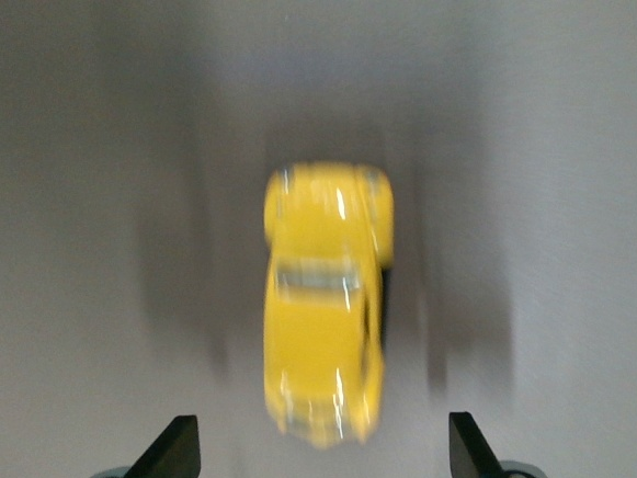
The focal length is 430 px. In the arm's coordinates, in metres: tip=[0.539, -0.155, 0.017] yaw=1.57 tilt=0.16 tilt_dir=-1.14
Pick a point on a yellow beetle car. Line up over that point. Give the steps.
Yellow beetle car: at (326, 302)
Going straight down, the gripper lands at: (325, 419)
Offset right in the picture ~ 0.006 m
Offset up in the picture ~ 0.052 m
Picture right, in the arm's axes = (cos(yaw), sin(yaw)) = (cos(1.57), sin(1.57)) = (0.001, 1.000)
Picture up, in the arm's axes = (-sin(yaw), cos(yaw)) = (-1.000, 0.001)
Move = offset right * picture right + offset up * picture up = 0.006 * (0.001, 1.000) + 0.052 * (-1.000, 0.001) = (-0.052, 0.006) m
Goal = tip + move = (0.539, -0.155) + (-0.052, 0.006) = (0.487, -0.149) m
Length of the move = sqrt((-0.052)**2 + 0.006**2) = 0.052 m
Already lined up (within 0.02 m)? 0.052 >= 0.02, so no
